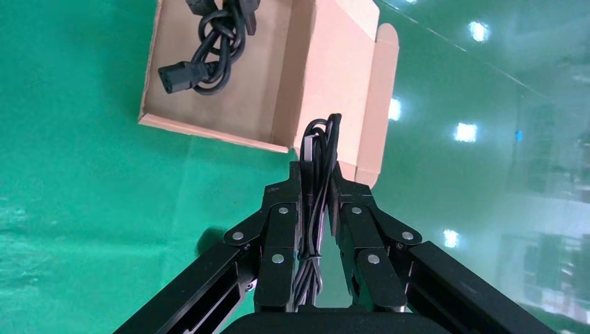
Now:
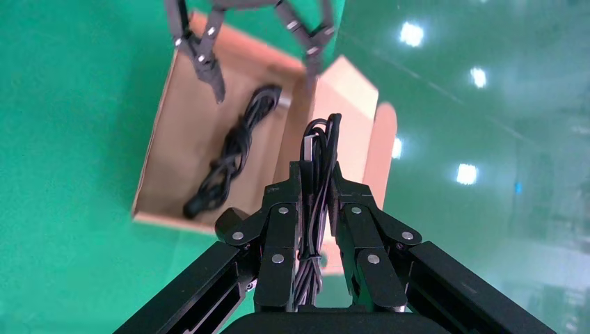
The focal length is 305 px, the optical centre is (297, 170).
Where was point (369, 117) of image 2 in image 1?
[371, 37]
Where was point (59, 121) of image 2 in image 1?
[57, 18]
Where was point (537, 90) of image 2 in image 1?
[539, 38]
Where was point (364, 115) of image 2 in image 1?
[365, 33]
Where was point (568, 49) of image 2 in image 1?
out of view
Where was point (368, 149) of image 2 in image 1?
[371, 72]
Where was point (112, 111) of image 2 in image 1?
[110, 12]
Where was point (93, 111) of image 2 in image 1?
[91, 11]
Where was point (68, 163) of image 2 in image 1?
[71, 64]
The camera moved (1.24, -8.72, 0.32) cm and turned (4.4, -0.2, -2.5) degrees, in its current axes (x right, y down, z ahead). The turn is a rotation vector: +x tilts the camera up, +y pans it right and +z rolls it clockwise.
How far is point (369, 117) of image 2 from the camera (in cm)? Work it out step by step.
In image 1: (371, 37)
Lens distortion: small
Without the rotation = (371, 37) rotated by (-4.4, 0.2, 2.5) degrees = (375, 67)
Shift in y = 67 − 117 = -50 px
Pixels from centre = 67 − 170 = -103 px
Depth = (focal length × move down − pixels from centre × move ahead) / shift = (305 × (-8.72) − (-103) × 0.32) / (-50) = (-2659.6 − (-32.96)) / (-50) = -2626.64 / (-50) = 52.5 cm
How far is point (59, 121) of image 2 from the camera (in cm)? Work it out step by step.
In image 1: (57, 18)
Lens distortion: small
Without the rotation = (57, 18) rotated by (-4.4, 0.2, 2.5) degrees = (73, 37)
Shift in y = 37 − 121 = -84 px
Pixels from centre = 37 − 170 = -133 px
Depth = (focal length × move down − pixels from centre × move ahead) / shift = (305 × (-8.72) − (-133) × 0.32) / (-84) = (-2659.6 − (-42.56)) / (-84) = -2617.04 / (-84) = 31.2 cm
